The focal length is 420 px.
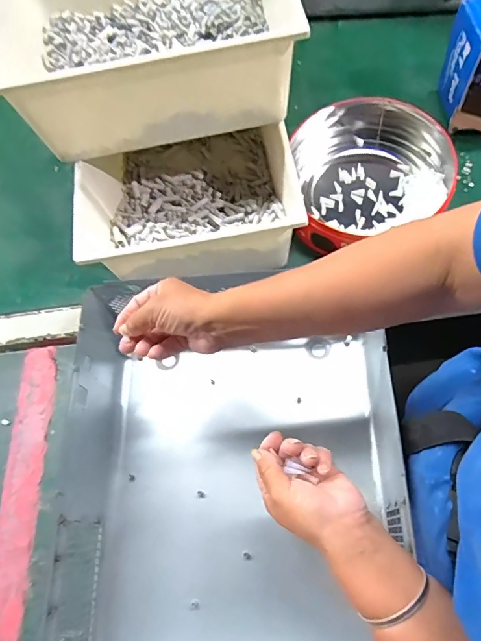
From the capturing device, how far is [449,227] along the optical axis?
0.958ft

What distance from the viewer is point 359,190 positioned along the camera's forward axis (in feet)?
2.181

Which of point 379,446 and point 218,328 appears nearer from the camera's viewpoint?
point 218,328

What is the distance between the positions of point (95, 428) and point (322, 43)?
739 millimetres

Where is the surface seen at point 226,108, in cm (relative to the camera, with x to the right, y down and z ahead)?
(-1.3, -25.2, 56.3)

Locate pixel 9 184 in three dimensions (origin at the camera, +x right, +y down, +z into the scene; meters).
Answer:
(-0.359, -0.203, 0.741)

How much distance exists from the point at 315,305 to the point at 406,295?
0.232 feet

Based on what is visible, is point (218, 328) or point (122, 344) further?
point (122, 344)

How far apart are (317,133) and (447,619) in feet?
2.089

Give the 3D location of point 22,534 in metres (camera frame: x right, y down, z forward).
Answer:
(-0.250, 0.250, 0.475)

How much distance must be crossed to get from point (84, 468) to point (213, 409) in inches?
6.33

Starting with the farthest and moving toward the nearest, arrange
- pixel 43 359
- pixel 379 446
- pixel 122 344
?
pixel 43 359, pixel 379 446, pixel 122 344

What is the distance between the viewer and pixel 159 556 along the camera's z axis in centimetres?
43.2

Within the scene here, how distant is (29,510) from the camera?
488 millimetres

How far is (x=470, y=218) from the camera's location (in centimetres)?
28.3

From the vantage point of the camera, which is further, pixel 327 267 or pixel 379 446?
pixel 379 446

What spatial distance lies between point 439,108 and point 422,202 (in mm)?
185

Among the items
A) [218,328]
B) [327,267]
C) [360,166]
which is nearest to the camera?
[327,267]

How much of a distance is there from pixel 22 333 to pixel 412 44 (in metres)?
0.782

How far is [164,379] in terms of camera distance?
54.4 centimetres

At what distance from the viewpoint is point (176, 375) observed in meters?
0.545

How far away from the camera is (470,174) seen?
0.655 metres

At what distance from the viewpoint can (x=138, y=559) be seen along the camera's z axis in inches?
16.97
